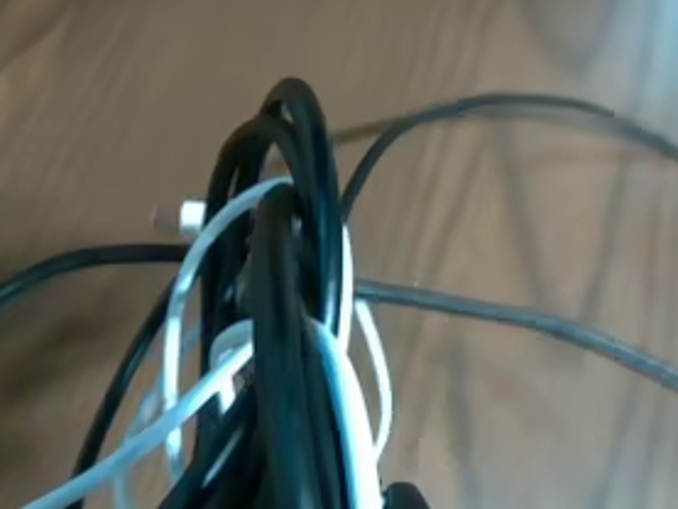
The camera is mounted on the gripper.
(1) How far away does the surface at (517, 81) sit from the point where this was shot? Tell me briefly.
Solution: Depth: 36.5cm.
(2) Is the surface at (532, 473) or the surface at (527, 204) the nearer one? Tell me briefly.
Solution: The surface at (532, 473), by the look of it.
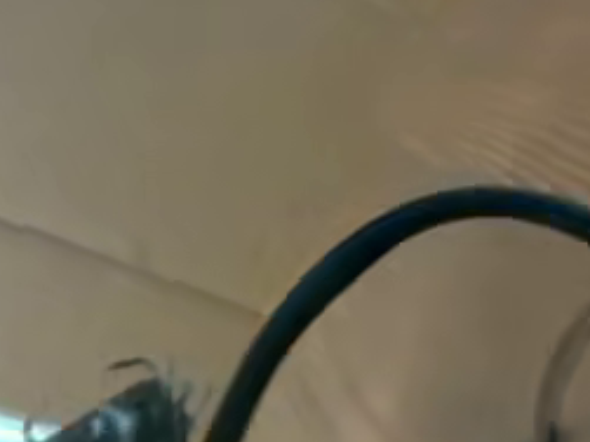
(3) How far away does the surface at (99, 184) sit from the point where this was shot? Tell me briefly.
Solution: Depth: 87.8cm.
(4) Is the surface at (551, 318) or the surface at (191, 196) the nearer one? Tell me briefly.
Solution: The surface at (551, 318), by the look of it.
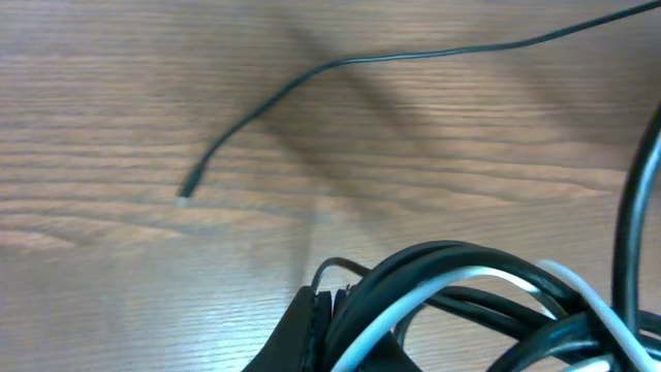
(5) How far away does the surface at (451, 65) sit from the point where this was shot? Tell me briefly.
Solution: Depth: 29.8cm.
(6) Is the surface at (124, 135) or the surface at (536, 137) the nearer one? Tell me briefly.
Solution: The surface at (124, 135), by the look of it.
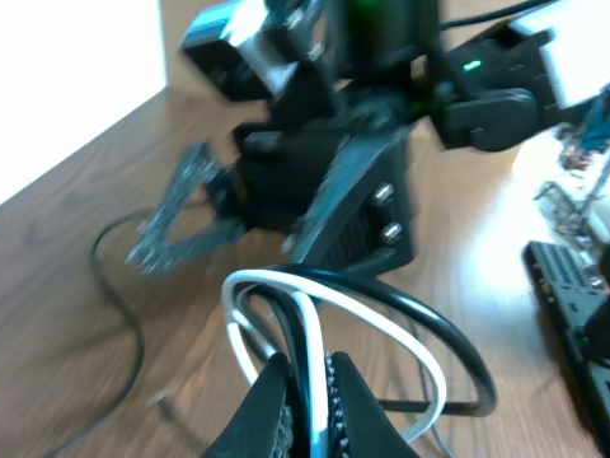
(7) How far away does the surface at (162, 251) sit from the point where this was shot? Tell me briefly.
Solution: Depth: 21.8cm.
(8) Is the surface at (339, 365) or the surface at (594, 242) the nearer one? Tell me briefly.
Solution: The surface at (339, 365), by the look of it.
